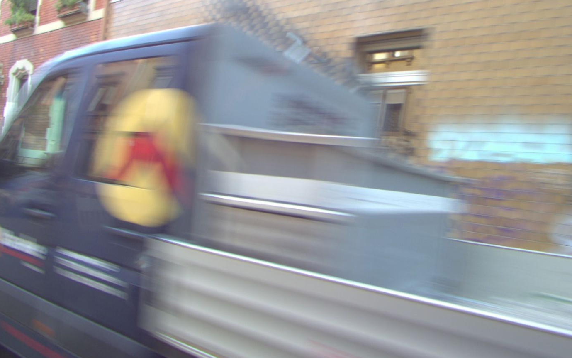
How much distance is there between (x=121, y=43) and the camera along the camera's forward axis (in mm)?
2283

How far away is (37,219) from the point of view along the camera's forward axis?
97.0 inches

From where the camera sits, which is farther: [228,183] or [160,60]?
[160,60]

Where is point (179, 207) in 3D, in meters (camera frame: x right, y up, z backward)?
(-0.49, -0.13, -1.94)

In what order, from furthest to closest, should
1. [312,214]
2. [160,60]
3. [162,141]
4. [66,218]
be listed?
1. [66,218]
2. [160,60]
3. [162,141]
4. [312,214]

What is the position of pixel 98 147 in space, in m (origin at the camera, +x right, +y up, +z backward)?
(-1.06, 0.17, -2.40)

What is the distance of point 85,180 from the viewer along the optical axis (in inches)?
87.5

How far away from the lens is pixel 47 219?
2424 millimetres

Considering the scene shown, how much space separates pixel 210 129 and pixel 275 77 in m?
0.60

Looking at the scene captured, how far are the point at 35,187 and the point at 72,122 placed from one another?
482 millimetres

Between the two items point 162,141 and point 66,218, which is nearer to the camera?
point 162,141

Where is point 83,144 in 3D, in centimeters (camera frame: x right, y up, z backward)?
(-116, 19, -246)

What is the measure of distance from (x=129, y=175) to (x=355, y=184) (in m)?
1.18

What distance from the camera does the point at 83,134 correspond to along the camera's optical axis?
2.34 metres

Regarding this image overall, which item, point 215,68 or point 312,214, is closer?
point 312,214

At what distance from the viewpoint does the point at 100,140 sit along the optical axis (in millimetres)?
2256

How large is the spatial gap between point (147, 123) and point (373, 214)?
1193mm

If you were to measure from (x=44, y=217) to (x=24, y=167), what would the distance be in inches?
28.0

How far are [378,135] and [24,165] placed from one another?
8.38 feet

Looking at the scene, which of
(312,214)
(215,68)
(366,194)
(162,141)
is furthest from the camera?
(162,141)

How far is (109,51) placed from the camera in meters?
2.37

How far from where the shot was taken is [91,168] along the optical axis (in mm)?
2289

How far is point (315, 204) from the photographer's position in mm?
1523
